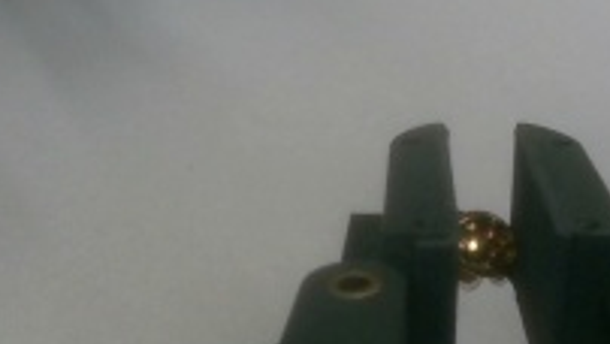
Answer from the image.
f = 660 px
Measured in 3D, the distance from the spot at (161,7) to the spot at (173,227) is 11.2 cm.
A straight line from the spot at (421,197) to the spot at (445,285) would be 1.2 cm long.
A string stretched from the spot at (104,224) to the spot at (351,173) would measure 7.5 cm.
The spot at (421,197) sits 8.0 cm from the camera.
